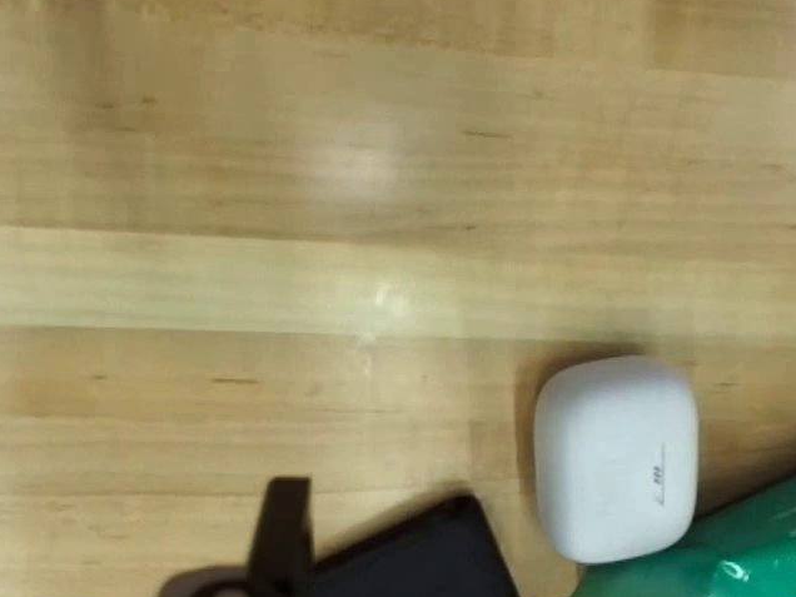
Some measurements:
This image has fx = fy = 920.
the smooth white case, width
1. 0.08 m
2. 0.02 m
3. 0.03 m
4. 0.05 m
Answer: 4
